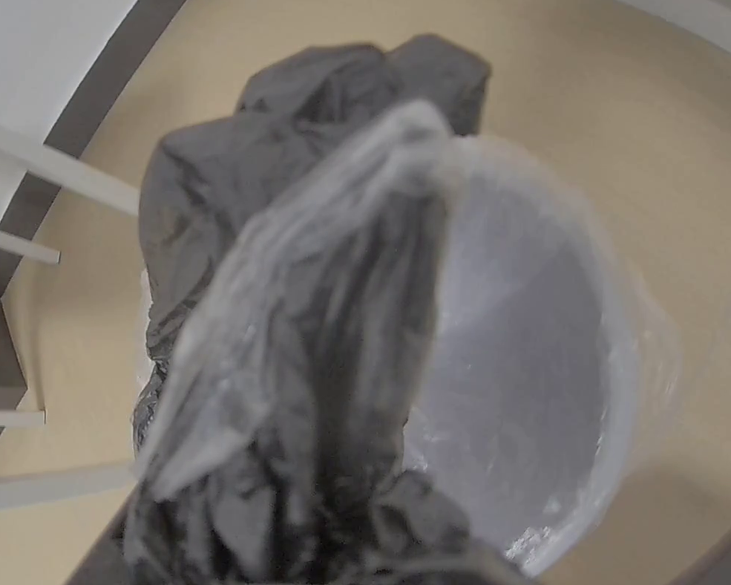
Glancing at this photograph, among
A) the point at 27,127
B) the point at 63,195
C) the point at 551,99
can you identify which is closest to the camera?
the point at 551,99

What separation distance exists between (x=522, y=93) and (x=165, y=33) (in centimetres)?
70.0

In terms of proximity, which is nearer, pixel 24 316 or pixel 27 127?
pixel 27 127

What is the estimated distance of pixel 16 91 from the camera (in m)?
0.443

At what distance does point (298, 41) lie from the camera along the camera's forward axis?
503 mm

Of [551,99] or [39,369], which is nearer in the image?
[551,99]

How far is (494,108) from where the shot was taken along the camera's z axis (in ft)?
1.351

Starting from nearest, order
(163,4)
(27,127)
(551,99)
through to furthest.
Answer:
1. (551,99)
2. (27,127)
3. (163,4)

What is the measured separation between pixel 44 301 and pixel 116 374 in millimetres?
289

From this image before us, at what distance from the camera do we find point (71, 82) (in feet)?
1.715

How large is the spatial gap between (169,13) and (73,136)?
345mm

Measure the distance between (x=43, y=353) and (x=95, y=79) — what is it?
1.901 ft

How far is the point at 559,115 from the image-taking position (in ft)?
1.282

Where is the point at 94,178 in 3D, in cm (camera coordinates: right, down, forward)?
(-29.8, -12.1, 34.4)

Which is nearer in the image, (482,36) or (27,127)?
(482,36)

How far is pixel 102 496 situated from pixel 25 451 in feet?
0.874

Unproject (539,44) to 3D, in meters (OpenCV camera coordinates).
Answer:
(0.226, -0.272, 0.401)

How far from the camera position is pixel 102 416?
51.7 centimetres

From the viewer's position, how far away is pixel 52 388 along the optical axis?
22.16 inches

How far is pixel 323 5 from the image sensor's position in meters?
0.497

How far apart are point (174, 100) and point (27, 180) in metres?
0.385

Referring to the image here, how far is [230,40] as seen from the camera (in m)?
0.547

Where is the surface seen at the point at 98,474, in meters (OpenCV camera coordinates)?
(-0.259, 0.207, 0.329)
